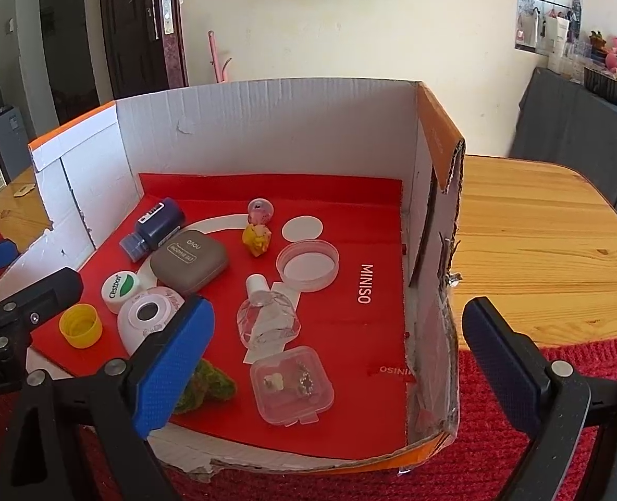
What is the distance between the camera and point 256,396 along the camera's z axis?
136 millimetres

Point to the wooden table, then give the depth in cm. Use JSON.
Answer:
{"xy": [547, 242], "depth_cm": 22.0}

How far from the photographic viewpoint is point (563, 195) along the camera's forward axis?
27.0 centimetres

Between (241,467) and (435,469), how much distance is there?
0.287ft

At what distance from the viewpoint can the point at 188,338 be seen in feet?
0.312

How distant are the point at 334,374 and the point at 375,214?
142mm

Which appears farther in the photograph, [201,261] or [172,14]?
[172,14]

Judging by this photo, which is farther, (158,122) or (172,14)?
(172,14)

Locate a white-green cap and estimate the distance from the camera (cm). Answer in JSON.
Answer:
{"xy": [118, 287], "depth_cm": 19.1}

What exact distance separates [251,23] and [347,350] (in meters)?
1.266

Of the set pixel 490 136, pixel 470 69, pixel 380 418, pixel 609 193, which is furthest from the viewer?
pixel 490 136

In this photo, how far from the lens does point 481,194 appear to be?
28.2 centimetres

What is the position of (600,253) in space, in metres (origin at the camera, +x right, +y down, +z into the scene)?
(0.256, 0.013, 0.198)

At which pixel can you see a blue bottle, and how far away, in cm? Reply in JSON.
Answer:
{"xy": [154, 227], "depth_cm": 23.1}

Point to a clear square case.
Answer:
[293,385]

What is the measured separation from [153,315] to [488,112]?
1.303 meters

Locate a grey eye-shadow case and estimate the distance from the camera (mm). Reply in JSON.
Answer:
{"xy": [190, 263], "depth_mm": 201}

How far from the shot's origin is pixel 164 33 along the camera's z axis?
70.2cm

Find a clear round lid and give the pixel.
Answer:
[307,264]

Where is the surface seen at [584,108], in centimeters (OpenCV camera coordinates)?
(74.9, -36.3, 56.5)

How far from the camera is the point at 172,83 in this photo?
810 mm

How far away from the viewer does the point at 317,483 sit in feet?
0.379

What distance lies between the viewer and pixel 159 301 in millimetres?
165
